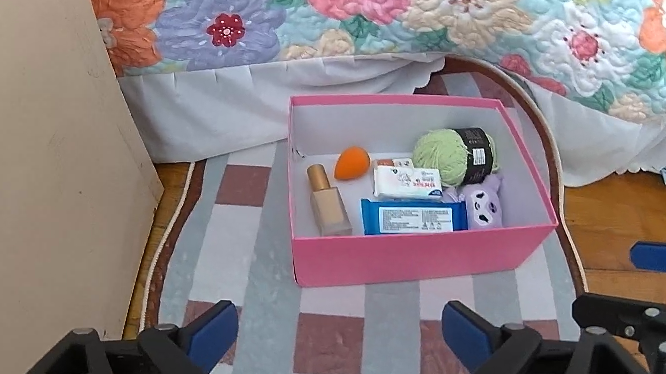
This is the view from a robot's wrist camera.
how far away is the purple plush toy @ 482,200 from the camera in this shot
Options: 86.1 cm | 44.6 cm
44.6 cm
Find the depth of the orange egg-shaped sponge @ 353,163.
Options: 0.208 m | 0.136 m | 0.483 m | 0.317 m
0.483 m
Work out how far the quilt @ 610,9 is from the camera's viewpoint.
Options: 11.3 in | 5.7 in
11.3 in
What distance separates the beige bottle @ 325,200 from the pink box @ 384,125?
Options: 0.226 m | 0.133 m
0.133 m
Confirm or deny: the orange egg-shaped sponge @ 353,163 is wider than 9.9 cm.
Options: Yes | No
No
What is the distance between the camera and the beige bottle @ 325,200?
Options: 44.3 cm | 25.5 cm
44.3 cm
